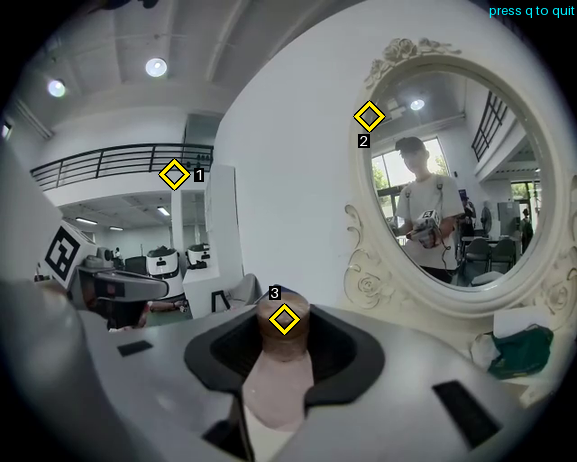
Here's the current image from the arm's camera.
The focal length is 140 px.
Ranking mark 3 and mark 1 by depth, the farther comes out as mark 1.
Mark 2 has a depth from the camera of 0.27 m.
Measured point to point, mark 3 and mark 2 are 0.47 m apart.
